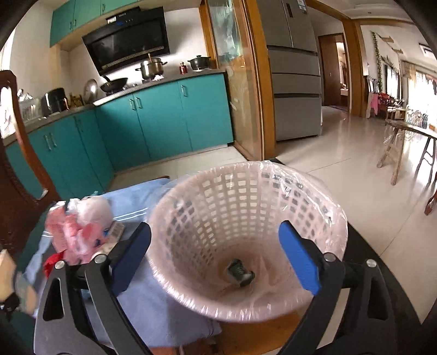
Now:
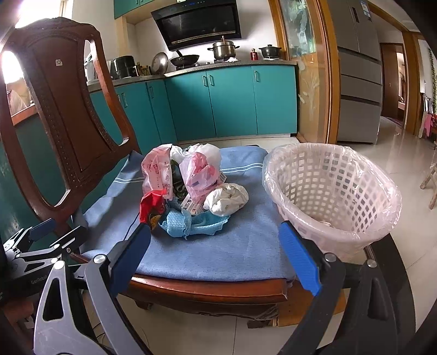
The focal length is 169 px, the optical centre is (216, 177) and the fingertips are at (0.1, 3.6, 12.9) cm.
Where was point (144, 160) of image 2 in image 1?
[47, 221]
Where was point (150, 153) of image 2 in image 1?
[50, 213]
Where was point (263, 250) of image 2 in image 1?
[149, 318]
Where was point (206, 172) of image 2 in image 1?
[80, 237]
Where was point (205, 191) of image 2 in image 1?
[89, 254]
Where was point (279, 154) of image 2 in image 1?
[170, 193]
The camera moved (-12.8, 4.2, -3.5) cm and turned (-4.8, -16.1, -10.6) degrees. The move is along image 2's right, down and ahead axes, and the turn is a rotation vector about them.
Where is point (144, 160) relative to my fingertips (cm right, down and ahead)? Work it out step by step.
In image 1: (47, 221)
Lens distortion: too large to triangulate
Depth by eye ≈ 31.8 cm
Right of the camera ≈ -14.5 cm
Down from the camera ≈ -3.3 cm
Offset = (right, down, depth) − fingertips = (-14.5, -3.3, 31.8) − (0.1, 3.6, 12.9) = (-14.6, -6.9, 18.9) cm
Between the fingers? no
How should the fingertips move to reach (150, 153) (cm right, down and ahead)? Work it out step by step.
In image 1: (50, 213)
Lens distortion: too large to triangulate
Depth by eye ≈ 31.9 cm
Right of the camera ≈ -13.2 cm
Down from the camera ≈ -4.9 cm
Offset = (right, down, depth) − fingertips = (-13.2, -4.9, 31.9) − (0.1, 3.6, 12.9) = (-13.3, -8.5, 19.0) cm
Between the fingers? no
